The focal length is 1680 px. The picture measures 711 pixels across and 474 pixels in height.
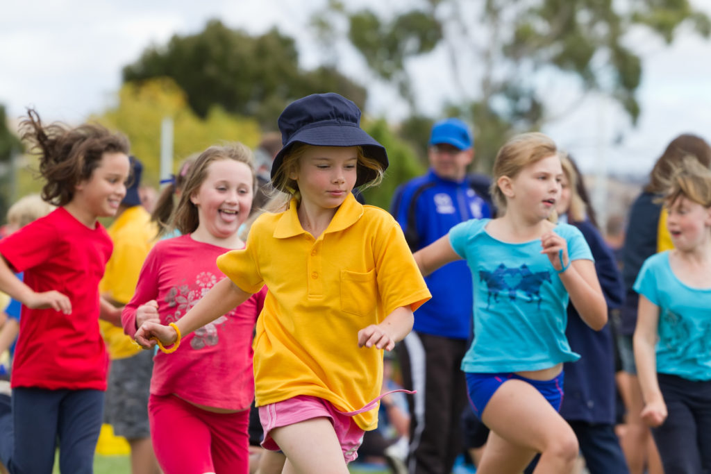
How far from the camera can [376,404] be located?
6395 millimetres

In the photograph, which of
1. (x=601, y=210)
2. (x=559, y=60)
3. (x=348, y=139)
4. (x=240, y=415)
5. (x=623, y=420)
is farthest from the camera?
(x=559, y=60)

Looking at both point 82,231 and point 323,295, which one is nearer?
point 323,295

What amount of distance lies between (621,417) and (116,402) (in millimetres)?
7413

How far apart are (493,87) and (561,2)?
3744 mm

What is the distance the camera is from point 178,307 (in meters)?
7.80

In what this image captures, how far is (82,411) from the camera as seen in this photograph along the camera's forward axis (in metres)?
8.46

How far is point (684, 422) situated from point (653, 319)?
25.0 inches

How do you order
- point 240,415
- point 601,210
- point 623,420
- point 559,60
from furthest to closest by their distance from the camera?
point 559,60, point 601,210, point 623,420, point 240,415

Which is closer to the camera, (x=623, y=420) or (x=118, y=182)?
(x=118, y=182)

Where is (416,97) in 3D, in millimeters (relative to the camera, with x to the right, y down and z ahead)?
(2232, -5069, 61125)

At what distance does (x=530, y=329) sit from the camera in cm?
800

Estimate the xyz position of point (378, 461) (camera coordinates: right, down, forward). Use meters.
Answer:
(0.20, 1.98, 14.82)

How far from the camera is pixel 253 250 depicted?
6.65 m

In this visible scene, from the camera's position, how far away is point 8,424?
916cm

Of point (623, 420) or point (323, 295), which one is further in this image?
point (623, 420)

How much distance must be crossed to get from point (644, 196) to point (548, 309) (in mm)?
3221

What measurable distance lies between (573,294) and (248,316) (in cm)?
155

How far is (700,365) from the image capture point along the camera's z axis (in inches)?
345

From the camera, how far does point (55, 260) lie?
8.52 meters

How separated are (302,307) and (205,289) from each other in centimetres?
171

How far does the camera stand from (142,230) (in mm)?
11609

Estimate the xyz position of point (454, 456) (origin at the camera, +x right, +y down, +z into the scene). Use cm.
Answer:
(74, 164, 1254)
